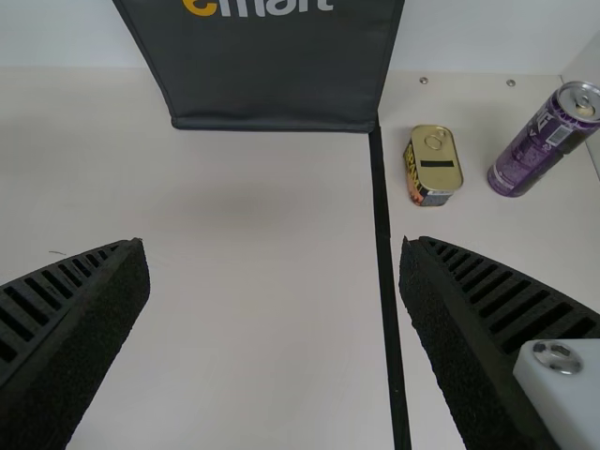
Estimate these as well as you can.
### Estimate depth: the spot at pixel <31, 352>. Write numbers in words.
Seven centimetres.

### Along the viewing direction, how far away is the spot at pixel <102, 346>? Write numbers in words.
Nine centimetres.

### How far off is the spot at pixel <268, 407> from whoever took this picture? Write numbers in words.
Thirty-nine centimetres.

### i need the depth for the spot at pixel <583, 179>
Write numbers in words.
Fifty-one centimetres.

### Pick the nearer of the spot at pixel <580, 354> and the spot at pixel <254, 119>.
The spot at pixel <580, 354>.

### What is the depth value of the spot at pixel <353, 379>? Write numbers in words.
Forty centimetres.

